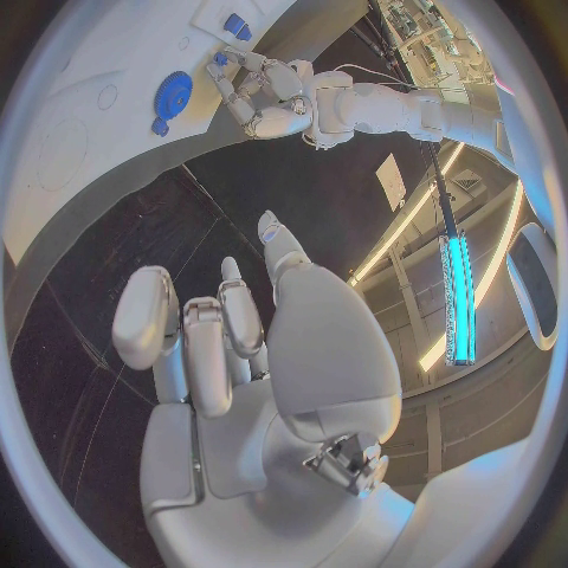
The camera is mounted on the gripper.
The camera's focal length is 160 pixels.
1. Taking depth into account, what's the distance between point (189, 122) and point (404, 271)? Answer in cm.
281.4 centimeters
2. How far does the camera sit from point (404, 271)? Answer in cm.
205.1 centimeters
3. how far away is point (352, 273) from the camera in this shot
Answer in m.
1.183 meters
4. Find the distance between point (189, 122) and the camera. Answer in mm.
213 millimeters
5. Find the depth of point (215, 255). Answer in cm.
84.4 centimeters
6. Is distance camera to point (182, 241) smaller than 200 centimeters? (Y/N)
Y
